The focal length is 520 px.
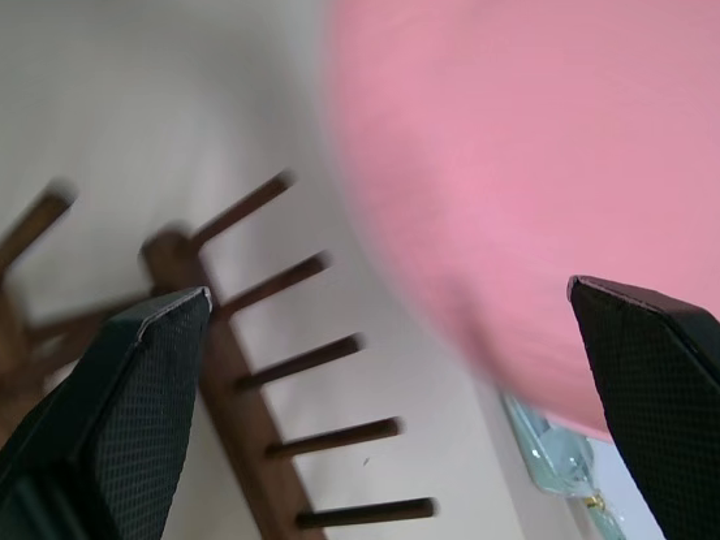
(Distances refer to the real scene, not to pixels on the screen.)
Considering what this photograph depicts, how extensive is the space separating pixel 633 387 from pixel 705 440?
16 mm

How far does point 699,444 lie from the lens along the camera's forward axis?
6.8cm

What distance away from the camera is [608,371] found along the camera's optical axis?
9.0 centimetres

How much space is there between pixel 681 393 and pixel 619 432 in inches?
0.76

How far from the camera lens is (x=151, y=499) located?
2.74 inches

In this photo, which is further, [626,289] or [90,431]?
[626,289]

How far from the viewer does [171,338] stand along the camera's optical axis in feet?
0.260

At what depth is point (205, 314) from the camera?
0.100 meters

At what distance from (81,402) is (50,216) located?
104 millimetres

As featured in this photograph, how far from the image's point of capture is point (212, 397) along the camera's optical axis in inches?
9.68

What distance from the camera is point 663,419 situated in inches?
2.96

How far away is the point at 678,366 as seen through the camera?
0.235ft

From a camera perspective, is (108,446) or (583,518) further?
(583,518)

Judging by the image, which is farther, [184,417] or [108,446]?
[184,417]

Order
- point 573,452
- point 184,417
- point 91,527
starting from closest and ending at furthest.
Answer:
point 91,527, point 184,417, point 573,452

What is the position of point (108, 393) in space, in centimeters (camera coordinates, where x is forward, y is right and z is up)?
(6.1, -3.0, -1.5)

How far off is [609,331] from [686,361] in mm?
19

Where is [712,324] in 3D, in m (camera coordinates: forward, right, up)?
(0.074, 0.049, -0.008)

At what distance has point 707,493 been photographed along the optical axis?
0.219ft

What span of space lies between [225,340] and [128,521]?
196 millimetres

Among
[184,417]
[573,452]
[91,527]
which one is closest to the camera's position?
[91,527]

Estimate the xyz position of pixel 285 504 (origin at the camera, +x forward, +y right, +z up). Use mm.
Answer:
(248, -36, -114)
